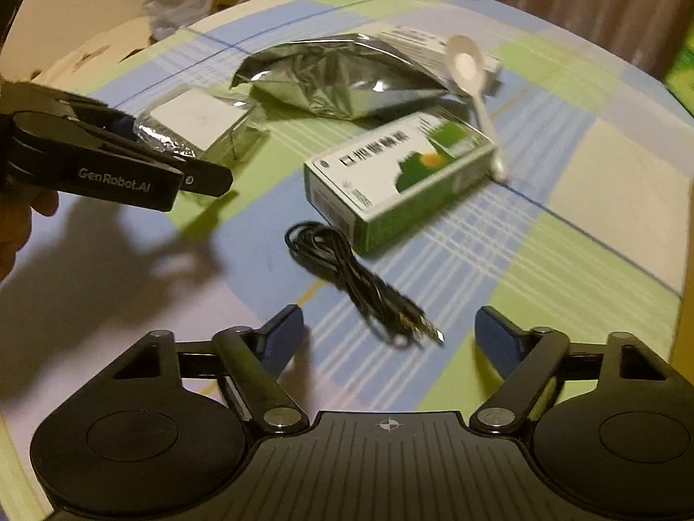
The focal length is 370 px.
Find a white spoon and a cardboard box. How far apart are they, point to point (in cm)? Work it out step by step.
White spoon: at (463, 55), depth ≈ 30.5 cm
Cardboard box: at (380, 183), depth ≈ 19.2 cm
Gap in the image plane ≈ 15.3 cm
Depth gap = 30.5 − 19.2 = 11.3 cm
Total distance = √(gap in the image plane² + depth gap²) = √(15.3² + 11.3²) = 19.0 cm
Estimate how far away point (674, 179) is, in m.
0.279
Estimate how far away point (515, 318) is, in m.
0.180
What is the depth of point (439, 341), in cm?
16.9
